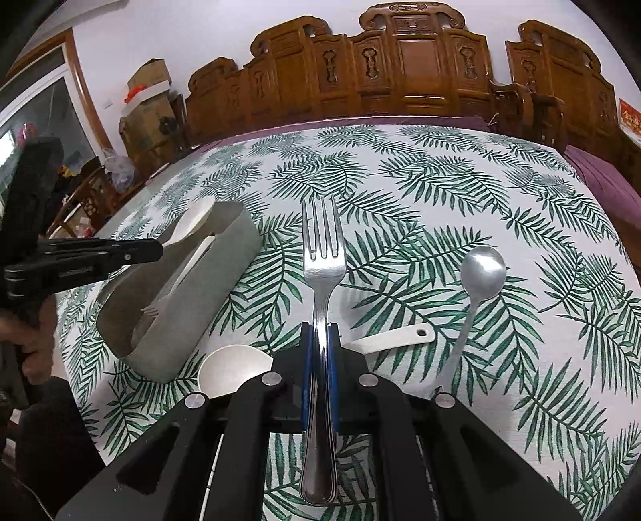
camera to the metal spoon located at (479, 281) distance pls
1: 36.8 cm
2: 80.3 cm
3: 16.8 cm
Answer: 3
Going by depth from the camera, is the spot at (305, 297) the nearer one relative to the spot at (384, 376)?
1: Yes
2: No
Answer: 2
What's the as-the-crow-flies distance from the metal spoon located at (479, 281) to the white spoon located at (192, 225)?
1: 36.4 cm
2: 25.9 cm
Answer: 2
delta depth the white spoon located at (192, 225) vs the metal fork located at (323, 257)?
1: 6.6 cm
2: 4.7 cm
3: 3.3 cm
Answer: 1
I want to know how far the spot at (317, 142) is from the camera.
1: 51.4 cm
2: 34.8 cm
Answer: 1
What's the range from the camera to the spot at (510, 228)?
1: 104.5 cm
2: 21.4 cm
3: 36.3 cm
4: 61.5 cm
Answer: 2
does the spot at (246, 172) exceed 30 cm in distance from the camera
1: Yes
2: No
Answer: 1
